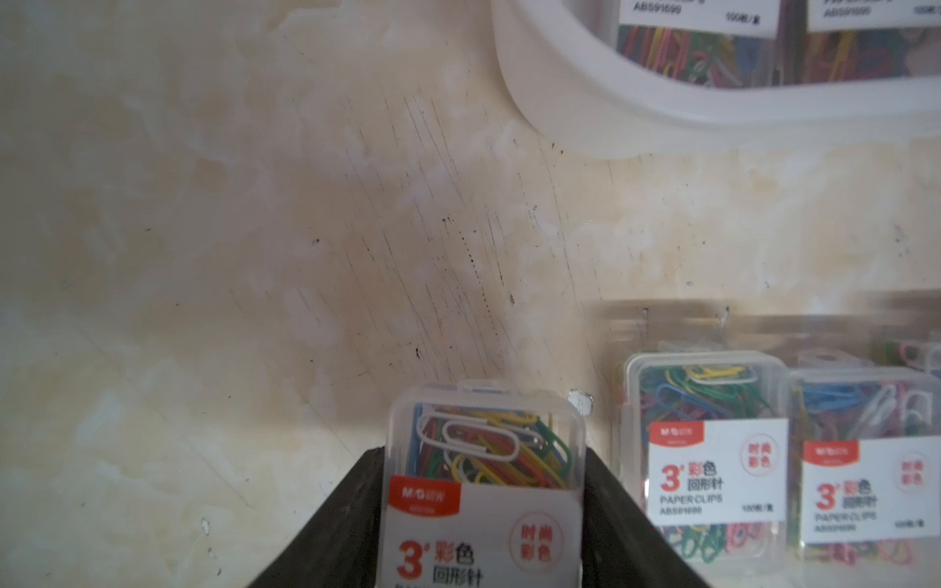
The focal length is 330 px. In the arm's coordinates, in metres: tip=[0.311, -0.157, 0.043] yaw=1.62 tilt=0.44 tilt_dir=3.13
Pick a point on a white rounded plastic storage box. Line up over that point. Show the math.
White rounded plastic storage box: pixel (697, 115)
Where the gripper would land: (473, 469)
Error right in the image ≈ 0.042 m
Error up in the image ≈ 0.081 m
Image right, in the arm's axes = (cos(yaw), sin(yaw)) = (cos(1.62), sin(1.62)) = (-0.049, 0.999)
Image up, in the arm's axes = (-sin(yaw), cos(yaw)) = (-0.999, -0.049)
Move = error right · image right + error up · image up = 0.042 · (-0.049, 0.999) + 0.081 · (-0.999, -0.049) = (-0.083, 0.038) m
Target = tip + move = (0.311, -0.157) + (-0.083, 0.038) = (0.228, -0.119) m
Length of the move = √((-0.083)² + 0.038²) = 0.091 m
Lined up before moving (within 0.02 m)? 0.091 ≥ 0.02, so no
